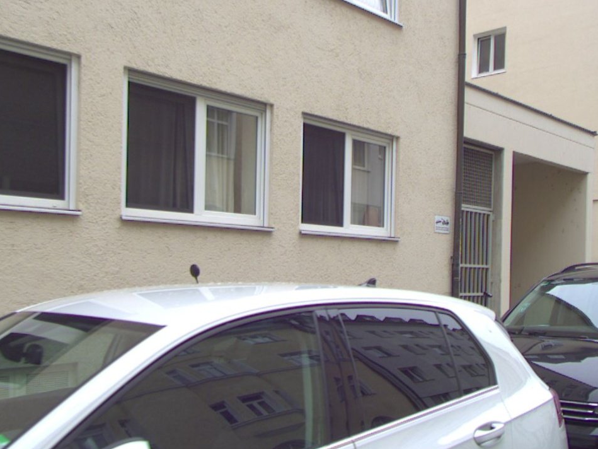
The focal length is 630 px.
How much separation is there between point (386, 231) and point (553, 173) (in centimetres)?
661

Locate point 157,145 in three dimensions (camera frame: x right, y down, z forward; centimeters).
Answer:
(-143, -76, 626)

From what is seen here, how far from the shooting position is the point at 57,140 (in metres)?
5.37

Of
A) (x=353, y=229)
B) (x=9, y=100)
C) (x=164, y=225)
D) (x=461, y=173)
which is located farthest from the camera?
(x=461, y=173)

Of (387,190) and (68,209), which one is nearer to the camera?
(68,209)

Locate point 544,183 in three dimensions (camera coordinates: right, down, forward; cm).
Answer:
(516, -81, 1363)

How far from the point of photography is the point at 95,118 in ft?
17.9

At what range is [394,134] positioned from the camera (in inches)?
337

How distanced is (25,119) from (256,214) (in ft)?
8.53

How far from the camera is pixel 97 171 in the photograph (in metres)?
5.48

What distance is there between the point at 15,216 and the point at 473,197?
7899 mm

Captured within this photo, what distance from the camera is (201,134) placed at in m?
6.39

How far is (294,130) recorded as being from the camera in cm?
718

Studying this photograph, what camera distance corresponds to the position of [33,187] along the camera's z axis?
5191mm

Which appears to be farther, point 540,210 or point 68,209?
point 540,210

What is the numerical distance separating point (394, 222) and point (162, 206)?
11.7ft

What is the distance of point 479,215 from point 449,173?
1.38 metres

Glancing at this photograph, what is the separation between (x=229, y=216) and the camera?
6.63 m

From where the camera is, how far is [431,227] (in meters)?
9.00

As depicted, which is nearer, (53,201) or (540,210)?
(53,201)

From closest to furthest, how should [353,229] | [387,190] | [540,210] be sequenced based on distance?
1. [353,229]
2. [387,190]
3. [540,210]

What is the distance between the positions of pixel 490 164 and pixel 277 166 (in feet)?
16.7

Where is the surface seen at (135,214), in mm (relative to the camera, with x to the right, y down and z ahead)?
(-1526, -89, 5788)
